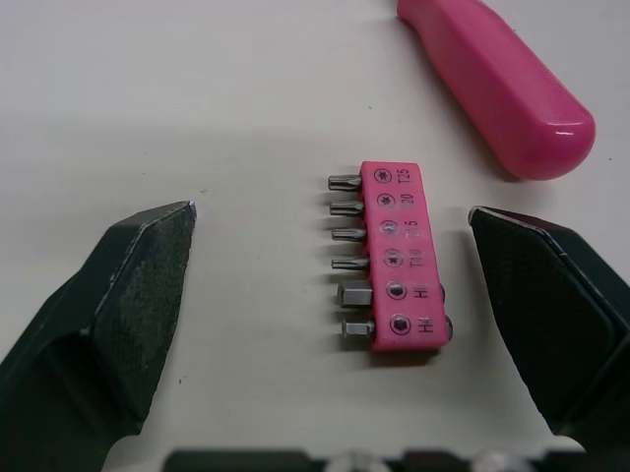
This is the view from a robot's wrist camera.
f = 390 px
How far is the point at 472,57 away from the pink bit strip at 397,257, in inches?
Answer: 2.6 in.
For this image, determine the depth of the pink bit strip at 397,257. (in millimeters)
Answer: 90 mm.
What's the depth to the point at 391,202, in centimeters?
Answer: 9.7 cm.
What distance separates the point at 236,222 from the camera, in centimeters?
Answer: 10.9 cm.
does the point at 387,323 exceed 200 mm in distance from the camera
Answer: No.
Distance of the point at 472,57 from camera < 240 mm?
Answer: Yes.
